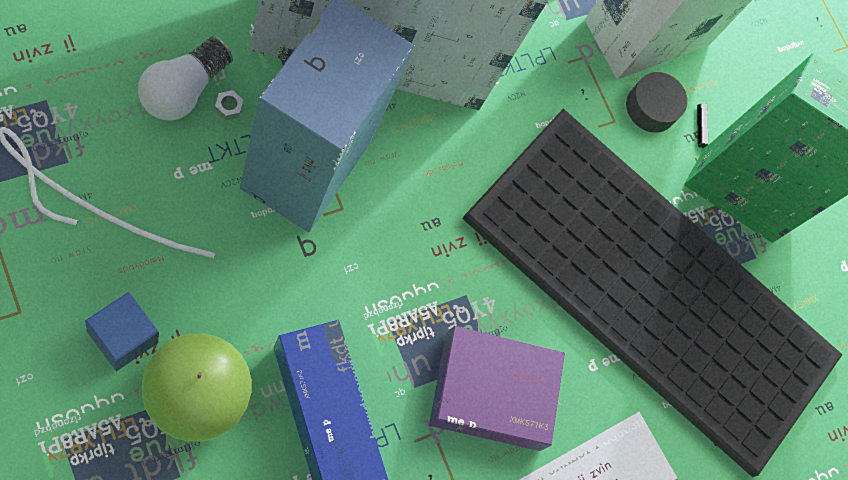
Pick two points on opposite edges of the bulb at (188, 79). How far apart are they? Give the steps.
Physical span ≈ 7.9 cm
Edge pixels: (141, 103), (232, 58)
Apparent span = √((232 − 141)² + (103 − 58)²) = 102 px
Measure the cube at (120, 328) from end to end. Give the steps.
Physical span ≈ 4.1 cm
Edge pixels: (106, 307), (139, 355)
Apparent span = √((139 − 106)² + (355 − 307)²) = 58 px
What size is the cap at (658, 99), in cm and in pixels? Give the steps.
Physical span ≈ 5.1 cm
Edge pixels: (635, 123), (677, 80)
Apparent span = √((677 − 635)² + (123 − 80)²) = 60 px
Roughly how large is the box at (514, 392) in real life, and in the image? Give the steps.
Physical span ≈ 9.0 cm
Edge pixels: (438, 375), (557, 402)
Apparent span = √((557 − 438)² + (402 − 375)²) = 122 px
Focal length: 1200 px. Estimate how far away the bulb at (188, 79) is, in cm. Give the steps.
Depth = focal length × physical span ÷ apparent span = 1200 × 7.9 ÷ 102 = 92.9 cm
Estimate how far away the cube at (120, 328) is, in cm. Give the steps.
Depth = focal length × physical span ÷ apparent span = 1200 × 4.1 ÷ 58 = 84.8 cm
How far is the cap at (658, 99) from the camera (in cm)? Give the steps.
Depth = focal length × physical span ÷ apparent span = 1200 × 5.1 ÷ 60 = 102.0 cm
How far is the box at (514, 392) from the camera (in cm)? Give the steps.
Depth = focal length × physical span ÷ apparent span = 1200 × 9.0 ÷ 122 = 88.5 cm
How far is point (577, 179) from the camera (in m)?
0.959
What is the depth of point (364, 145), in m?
0.902
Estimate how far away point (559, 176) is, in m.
0.953
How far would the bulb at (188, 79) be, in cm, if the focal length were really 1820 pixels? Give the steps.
Depth = focal length × physical span ÷ apparent span = 1820 × 7.9 ÷ 102 = 141.0 cm
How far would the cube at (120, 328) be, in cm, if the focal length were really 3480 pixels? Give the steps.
Depth = focal length × physical span ÷ apparent span = 3480 × 4.1 ÷ 58 = 246.0 cm
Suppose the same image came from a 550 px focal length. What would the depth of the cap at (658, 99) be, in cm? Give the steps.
Depth = focal length × physical span ÷ apparent span = 550 × 5.1 ÷ 60 = 46.8 cm
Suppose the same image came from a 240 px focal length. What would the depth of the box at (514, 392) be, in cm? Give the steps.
Depth = focal length × physical span ÷ apparent span = 240 × 9.0 ÷ 122 = 17.7 cm
